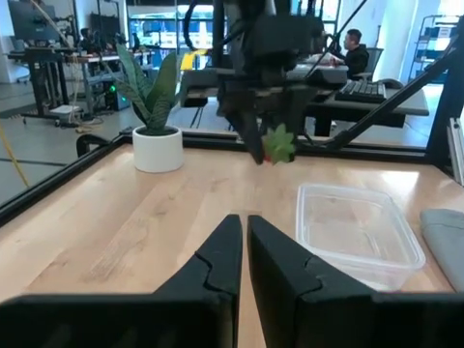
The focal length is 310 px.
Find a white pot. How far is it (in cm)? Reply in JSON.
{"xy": [159, 150], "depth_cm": 58.6}
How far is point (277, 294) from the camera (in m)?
0.07
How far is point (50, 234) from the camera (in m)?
0.41
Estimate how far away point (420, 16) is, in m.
3.69
